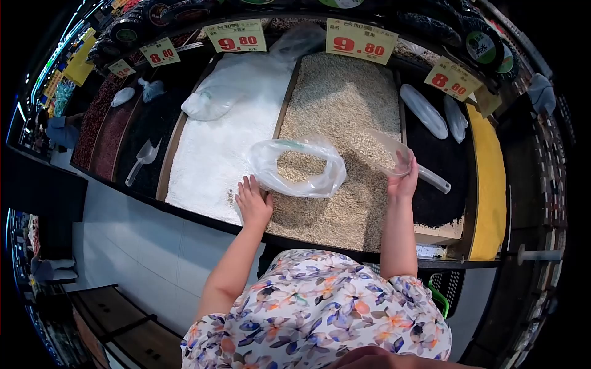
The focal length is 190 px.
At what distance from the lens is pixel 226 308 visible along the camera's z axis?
10.63 inches

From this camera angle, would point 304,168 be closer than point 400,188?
No

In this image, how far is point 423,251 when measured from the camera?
609mm

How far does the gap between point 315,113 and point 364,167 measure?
22.3 cm

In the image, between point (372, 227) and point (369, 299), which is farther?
point (372, 227)

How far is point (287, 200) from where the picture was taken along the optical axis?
1.863 ft

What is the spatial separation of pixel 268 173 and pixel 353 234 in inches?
12.39

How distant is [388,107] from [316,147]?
0.381 m

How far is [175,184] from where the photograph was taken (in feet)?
1.989

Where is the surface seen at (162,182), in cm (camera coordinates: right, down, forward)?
(-47.9, -3.5, 57.8)

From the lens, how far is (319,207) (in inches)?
21.65

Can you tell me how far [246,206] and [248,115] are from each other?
32.8 cm

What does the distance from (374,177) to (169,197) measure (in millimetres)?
723

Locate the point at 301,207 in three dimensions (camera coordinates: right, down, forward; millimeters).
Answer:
(25, 47, 567)

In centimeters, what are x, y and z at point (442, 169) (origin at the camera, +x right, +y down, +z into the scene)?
(54.4, -8.3, 52.2)

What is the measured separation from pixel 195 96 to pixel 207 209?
400 mm

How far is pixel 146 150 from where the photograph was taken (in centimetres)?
64.4

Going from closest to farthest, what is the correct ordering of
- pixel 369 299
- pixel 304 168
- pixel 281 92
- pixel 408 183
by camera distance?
pixel 369 299 → pixel 408 183 → pixel 304 168 → pixel 281 92

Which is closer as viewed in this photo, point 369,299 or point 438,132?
point 369,299

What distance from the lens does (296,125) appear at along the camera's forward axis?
1.863 feet

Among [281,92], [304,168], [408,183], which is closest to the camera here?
[408,183]

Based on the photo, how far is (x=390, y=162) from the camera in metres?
0.454

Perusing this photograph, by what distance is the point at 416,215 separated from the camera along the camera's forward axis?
548 mm
